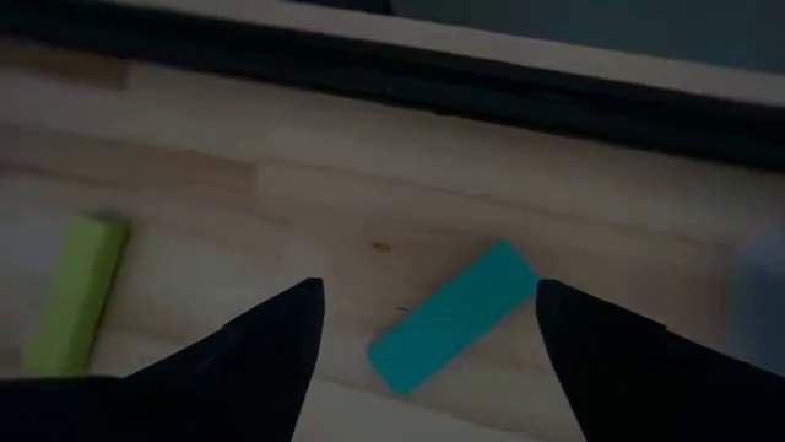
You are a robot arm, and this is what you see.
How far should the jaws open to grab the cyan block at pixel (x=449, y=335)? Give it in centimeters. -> 2.6 cm
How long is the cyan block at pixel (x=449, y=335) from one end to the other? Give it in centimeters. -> 7.7 cm
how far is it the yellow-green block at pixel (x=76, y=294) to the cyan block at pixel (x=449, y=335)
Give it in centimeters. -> 17.2 cm
